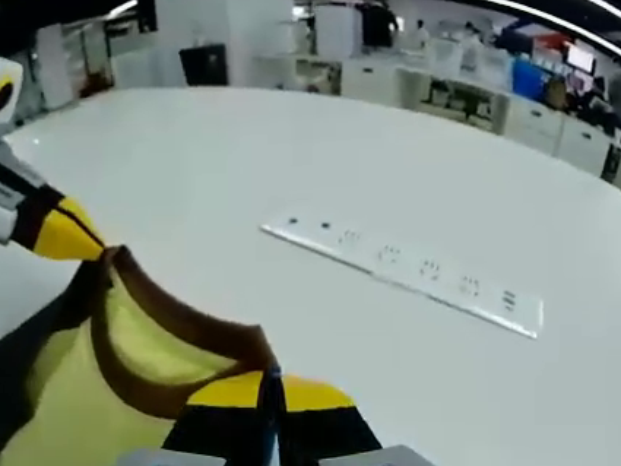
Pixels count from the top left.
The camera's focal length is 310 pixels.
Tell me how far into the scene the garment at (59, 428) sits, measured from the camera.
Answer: About 4.7 in
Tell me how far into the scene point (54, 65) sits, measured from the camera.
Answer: About 170.7 in
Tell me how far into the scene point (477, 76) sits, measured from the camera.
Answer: About 65.7 in
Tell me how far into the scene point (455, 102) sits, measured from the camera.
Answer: About 154.0 in
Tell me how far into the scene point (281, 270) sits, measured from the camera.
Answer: About 10.7 in
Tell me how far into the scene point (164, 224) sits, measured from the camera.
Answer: About 12.8 in
